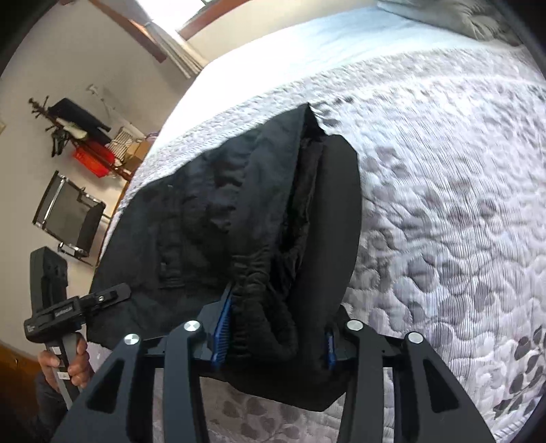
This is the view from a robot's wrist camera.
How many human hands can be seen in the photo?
There is one human hand visible.
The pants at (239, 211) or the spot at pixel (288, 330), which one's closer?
The spot at pixel (288, 330)
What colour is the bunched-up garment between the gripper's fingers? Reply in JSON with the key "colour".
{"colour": "black"}
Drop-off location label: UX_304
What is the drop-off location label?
UX_304
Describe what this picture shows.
A gripper with black fingers is at a bunched-up dark garment on a quilted, patterned bed, while a person's hand holds another gripper at the left.
